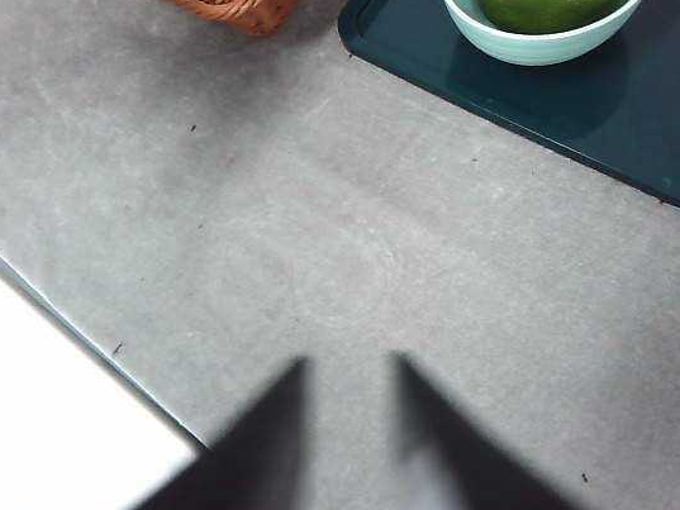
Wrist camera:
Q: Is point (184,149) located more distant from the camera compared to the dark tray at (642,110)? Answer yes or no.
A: Yes.
